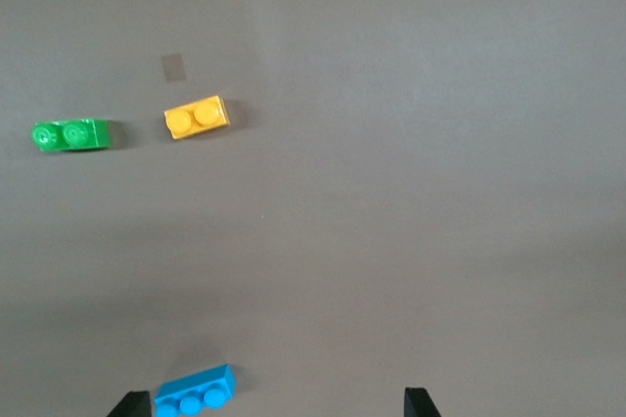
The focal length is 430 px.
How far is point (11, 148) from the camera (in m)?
0.500
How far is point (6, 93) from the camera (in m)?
0.488
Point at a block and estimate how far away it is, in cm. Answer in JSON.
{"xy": [209, 387], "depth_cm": 53.7}
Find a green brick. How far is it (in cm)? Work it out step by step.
Position in the image: (81, 134)
Endpoints: (70, 120), (72, 150)
Apparent size = sqrt((72 - 70)^2 + (150 - 120)^2) = 30 px
True size ≈ 3.1 cm
Distance = focal length * true size / apparent size = 430 * 3.1 / 30 = 44.4 cm
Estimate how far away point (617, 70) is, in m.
0.531
